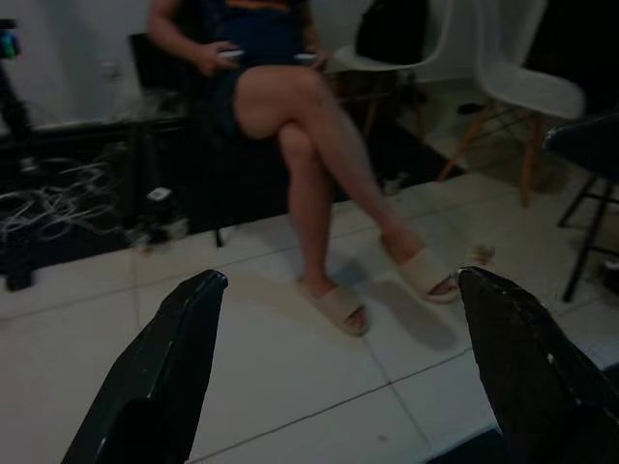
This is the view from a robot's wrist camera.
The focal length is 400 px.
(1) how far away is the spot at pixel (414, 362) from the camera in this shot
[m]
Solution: The spot at pixel (414, 362) sits about 0.985 m away.
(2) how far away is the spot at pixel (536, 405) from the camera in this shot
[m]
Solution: The spot at pixel (536, 405) sits about 0.073 m away.
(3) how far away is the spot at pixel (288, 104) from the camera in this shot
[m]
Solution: The spot at pixel (288, 104) sits about 0.881 m away.
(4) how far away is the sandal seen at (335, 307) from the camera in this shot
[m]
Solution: The sandal seen at (335, 307) sits about 1.042 m away.
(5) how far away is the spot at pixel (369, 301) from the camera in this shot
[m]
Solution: The spot at pixel (369, 301) sits about 1.137 m away.
